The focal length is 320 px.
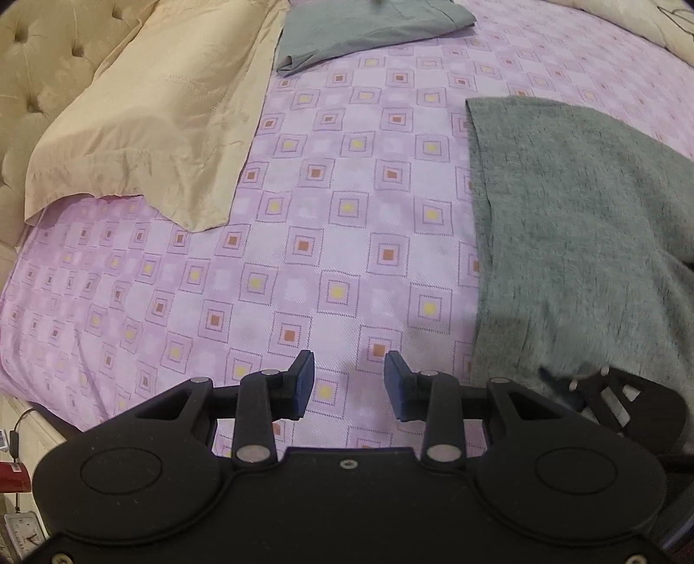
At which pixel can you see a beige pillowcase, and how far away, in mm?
(147, 113), 307 mm

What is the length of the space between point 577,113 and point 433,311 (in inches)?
12.44

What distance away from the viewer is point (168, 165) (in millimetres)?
341

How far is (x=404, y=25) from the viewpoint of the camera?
38.4 centimetres

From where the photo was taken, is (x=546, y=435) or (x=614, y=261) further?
(x=614, y=261)

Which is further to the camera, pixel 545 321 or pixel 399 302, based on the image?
pixel 399 302

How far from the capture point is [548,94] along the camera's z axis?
1.074ft

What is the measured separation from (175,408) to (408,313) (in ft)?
0.722

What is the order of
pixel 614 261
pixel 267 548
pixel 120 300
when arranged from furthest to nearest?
pixel 120 300 > pixel 614 261 > pixel 267 548

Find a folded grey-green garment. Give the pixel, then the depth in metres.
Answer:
(369, 31), 0.394 metres

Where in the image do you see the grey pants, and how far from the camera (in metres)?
(577, 226), 0.252 metres

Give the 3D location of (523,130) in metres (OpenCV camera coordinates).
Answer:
(0.192, -0.174, 0.293)

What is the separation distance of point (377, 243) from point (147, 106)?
1.107ft

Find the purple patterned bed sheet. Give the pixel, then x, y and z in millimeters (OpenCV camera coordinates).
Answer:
(329,208), at (-19, -81, 323)

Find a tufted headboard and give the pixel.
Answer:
[26,57]

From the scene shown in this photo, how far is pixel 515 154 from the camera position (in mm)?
288

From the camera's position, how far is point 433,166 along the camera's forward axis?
12.42 inches

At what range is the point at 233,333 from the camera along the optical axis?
0.301 meters

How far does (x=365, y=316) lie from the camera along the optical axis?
0.931 ft

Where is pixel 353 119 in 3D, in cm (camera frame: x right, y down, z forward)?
(0.5, -20.2, 35.7)

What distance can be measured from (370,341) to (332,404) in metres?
0.064

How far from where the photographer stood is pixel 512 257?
0.841 feet
